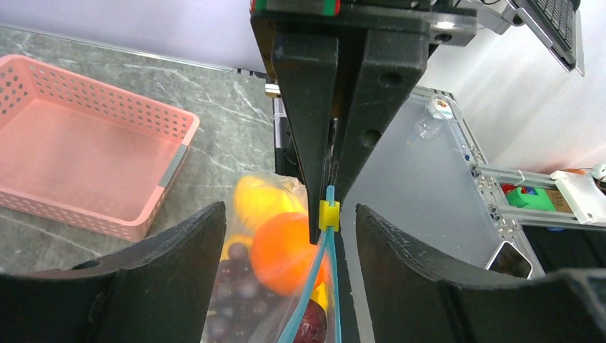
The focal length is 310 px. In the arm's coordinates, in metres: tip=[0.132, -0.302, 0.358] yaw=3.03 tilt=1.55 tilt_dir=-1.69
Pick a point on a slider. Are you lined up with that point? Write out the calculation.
Slider: pixel (327, 215)
Where the gripper would land if lowered straight down: (226, 336)
Offset right in the image ≈ 0.020 m
Offset up in the image ≈ 0.001 m
Image right, in the arm's axes = (cos(yaw), sin(yaw)) = (cos(3.03), sin(3.03)) = (-0.994, 0.111)
Image up, in the arm's axes = (-sin(yaw), cos(yaw)) = (-0.111, -0.994)
Move = offset right · image right + offset up · image up = 0.020 · (-0.994, 0.111) + 0.001 · (-0.111, -0.994) = (-0.020, 0.001) m
Target = tip + move = (0.132, -0.302) + (-0.020, 0.001) = (0.112, -0.301) m
Distance to move = √((-0.020)² + 0.001²) = 0.02002 m
Lined up (within 0.02 m)? 0.02002 ≥ 0.02, so no
